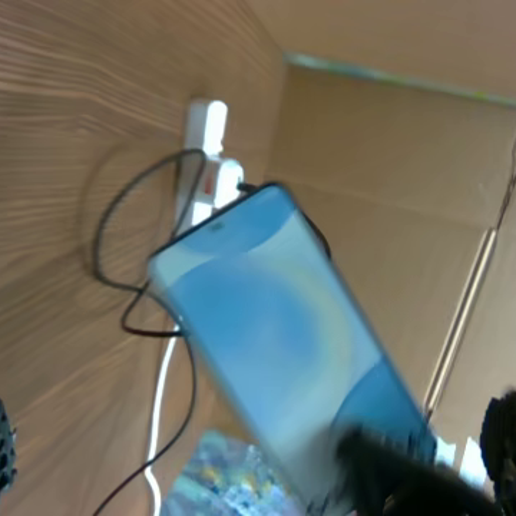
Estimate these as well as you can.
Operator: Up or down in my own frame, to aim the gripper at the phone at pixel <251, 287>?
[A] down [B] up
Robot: A
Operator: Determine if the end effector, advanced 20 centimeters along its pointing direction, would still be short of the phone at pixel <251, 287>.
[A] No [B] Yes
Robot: A
